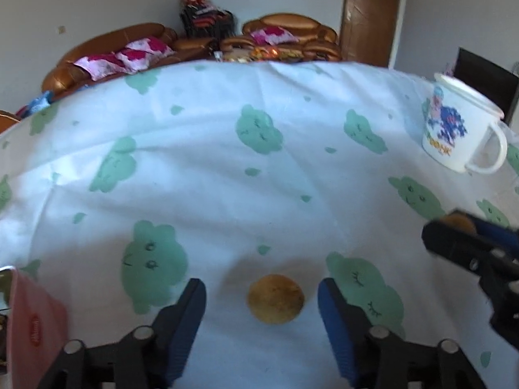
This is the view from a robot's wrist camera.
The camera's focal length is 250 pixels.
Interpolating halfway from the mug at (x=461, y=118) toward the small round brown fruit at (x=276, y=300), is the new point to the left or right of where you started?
left

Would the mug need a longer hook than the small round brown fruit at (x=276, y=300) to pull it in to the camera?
yes

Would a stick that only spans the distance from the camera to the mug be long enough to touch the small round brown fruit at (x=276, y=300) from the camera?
yes

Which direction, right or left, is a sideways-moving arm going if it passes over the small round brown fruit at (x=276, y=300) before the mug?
right

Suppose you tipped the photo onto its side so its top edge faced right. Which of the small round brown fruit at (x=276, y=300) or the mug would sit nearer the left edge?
the small round brown fruit

